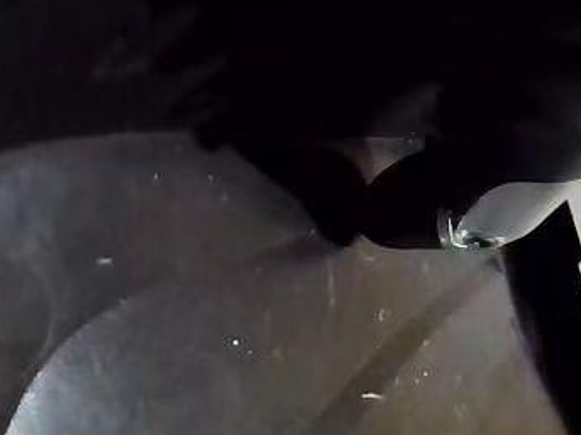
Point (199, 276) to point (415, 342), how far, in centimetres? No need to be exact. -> I get 5 centimetres.
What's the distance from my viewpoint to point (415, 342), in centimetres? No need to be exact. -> About 12 centimetres from the camera.
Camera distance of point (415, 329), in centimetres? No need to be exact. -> Approximately 12 centimetres.
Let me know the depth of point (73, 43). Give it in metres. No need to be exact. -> I'd estimate 0.10 metres.
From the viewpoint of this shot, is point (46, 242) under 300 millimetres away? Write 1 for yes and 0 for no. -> 1
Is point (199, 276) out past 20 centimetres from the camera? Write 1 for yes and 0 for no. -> 0
